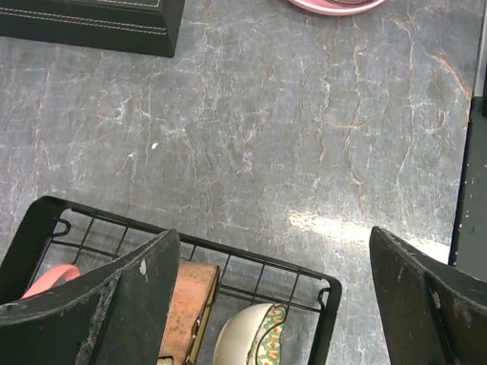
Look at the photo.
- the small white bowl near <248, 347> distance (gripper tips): 17 centimetres.
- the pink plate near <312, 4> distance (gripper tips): 39 centimetres.
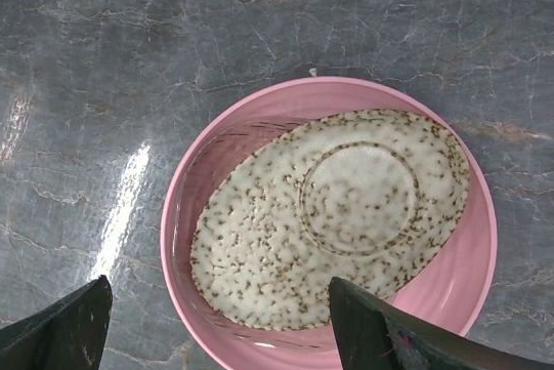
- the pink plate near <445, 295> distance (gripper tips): 17 centimetres.
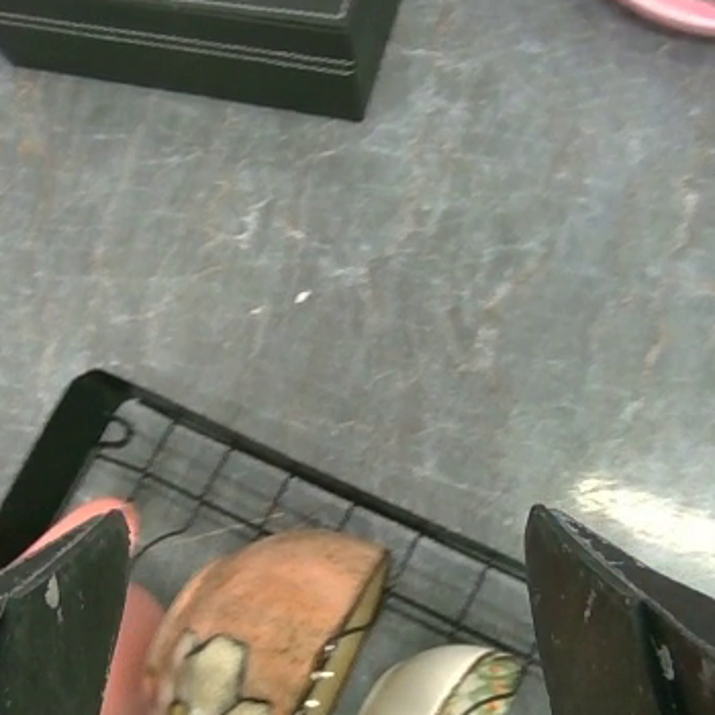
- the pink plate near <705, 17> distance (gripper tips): 42 centimetres.
